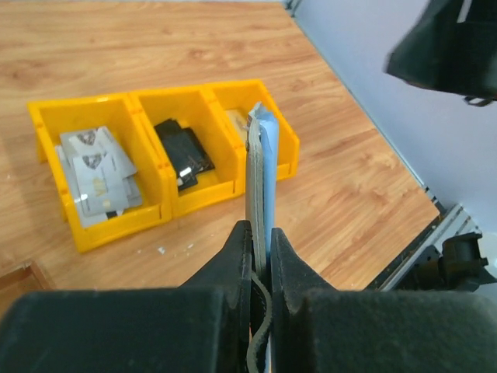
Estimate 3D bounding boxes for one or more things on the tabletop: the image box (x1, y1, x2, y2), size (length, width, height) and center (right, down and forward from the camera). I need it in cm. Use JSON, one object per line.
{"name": "yellow plastic bin", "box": [28, 94, 175, 253], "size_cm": [17.9, 12.4, 8.0], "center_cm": [-18.7, -1.9, 43.9]}

